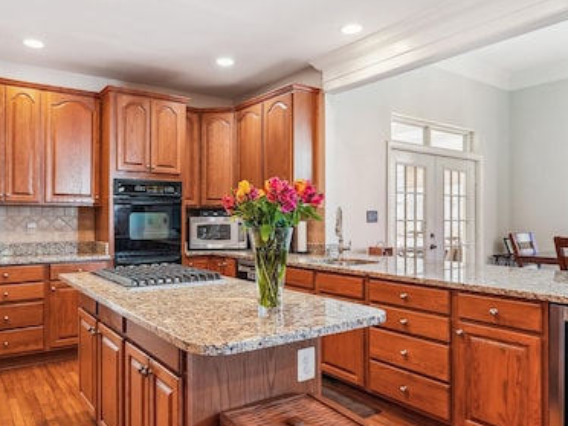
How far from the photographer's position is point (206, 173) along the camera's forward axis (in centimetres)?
493

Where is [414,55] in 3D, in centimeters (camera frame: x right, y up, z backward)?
(96, 117, -348)

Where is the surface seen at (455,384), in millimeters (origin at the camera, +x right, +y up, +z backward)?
(919, -922, -2551)

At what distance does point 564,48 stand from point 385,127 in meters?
2.34

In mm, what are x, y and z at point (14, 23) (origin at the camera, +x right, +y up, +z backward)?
(-2017, 1415, -3308)

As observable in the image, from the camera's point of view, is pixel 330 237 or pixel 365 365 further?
pixel 330 237

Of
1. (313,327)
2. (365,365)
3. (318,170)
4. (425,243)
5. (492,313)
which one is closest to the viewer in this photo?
(313,327)

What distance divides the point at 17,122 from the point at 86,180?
2.50 ft

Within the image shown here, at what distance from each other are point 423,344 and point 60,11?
3246 millimetres

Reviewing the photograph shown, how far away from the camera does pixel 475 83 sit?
6.05 meters

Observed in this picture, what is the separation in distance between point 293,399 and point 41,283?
286cm

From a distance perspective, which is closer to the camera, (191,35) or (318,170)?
(191,35)

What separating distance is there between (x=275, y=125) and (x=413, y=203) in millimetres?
1922

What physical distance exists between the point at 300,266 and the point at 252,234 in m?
1.87

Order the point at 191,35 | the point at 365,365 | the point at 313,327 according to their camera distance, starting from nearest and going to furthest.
the point at 313,327 < the point at 365,365 < the point at 191,35

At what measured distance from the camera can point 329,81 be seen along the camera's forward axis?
4.26 m

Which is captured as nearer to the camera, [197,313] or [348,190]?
[197,313]

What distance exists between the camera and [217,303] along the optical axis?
2.01 m

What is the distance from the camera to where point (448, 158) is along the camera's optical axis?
5753 millimetres

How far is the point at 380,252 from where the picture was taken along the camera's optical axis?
4.45m

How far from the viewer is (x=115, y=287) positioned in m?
2.28

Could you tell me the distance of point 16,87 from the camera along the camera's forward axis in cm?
388

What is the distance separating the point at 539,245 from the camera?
20.4 feet
